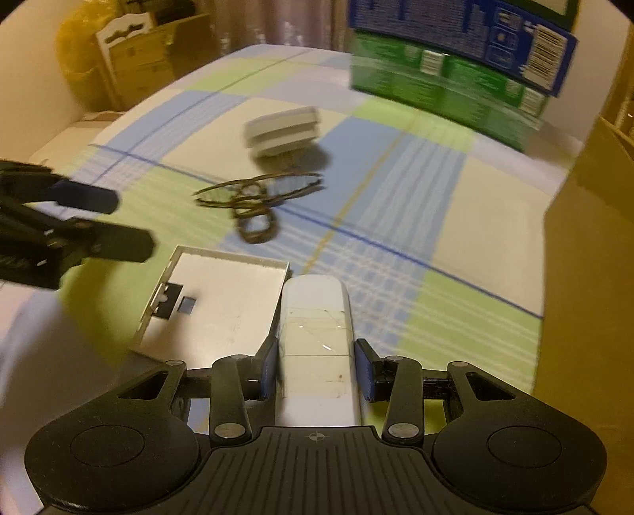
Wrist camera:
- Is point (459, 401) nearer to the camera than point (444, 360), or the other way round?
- That's point (459, 401).
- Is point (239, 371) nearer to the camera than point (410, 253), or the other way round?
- That's point (239, 371).
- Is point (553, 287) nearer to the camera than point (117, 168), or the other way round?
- That's point (553, 287).
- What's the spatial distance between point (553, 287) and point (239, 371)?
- Around 8.7 inches, point to point.
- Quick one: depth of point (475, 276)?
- Estimated at 7.8 inches.
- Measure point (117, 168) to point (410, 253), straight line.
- Roughly 13.2 inches.
